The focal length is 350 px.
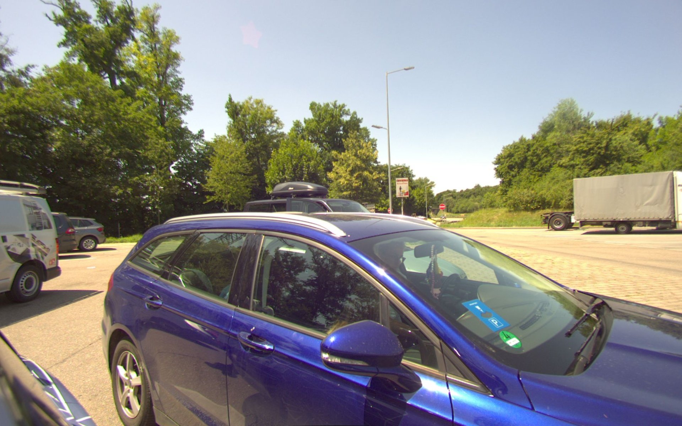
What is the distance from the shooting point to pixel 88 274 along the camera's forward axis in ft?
30.6

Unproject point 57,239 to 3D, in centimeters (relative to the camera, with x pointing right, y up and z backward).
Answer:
(-567, -55, -721)

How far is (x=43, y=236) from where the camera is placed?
22.2ft

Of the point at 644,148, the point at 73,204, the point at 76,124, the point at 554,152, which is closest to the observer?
the point at 73,204

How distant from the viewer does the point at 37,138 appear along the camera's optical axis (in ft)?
84.1

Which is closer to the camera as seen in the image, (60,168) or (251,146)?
(60,168)

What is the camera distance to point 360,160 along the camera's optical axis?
81.7 feet

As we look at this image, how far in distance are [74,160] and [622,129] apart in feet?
177

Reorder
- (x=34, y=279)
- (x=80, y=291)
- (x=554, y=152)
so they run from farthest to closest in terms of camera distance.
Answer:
(x=554, y=152)
(x=80, y=291)
(x=34, y=279)

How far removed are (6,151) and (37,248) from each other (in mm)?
20294

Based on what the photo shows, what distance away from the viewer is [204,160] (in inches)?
1539

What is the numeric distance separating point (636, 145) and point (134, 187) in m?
45.6

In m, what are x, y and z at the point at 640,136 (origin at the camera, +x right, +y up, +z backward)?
(32.87, 7.85, -38.17)

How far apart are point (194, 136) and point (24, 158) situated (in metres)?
20.0

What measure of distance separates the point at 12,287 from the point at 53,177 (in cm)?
2347

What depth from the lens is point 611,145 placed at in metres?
37.3

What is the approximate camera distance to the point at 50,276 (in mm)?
6890

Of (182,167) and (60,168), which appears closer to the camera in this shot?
(60,168)

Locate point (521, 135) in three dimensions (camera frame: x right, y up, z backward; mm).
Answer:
(25253, 10030, -48106)

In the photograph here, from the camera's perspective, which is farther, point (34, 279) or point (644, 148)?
point (644, 148)

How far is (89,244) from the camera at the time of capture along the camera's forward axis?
15947 millimetres

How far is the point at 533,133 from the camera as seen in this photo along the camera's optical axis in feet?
163

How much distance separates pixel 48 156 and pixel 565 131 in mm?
50569
